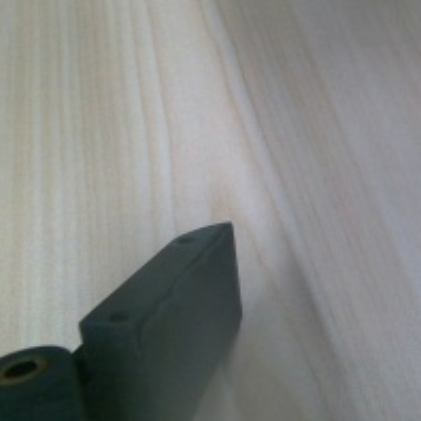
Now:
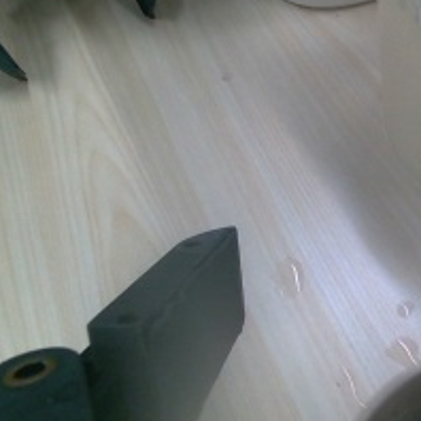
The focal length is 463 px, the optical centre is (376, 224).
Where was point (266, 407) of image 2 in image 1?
out of view
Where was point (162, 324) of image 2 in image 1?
on the gripper
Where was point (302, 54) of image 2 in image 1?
out of view
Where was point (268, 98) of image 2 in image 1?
out of view
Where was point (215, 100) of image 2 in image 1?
out of view
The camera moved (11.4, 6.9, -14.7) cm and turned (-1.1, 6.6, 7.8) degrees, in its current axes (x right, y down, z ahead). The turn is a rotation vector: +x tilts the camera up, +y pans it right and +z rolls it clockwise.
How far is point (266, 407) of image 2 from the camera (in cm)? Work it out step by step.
In image 1: out of view, so can't triangulate
Depth by eye ≈ 18.6 cm
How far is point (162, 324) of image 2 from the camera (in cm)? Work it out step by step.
In image 1: it moves with the camera, so can't triangulate
Depth by eye ≈ 5.7 cm
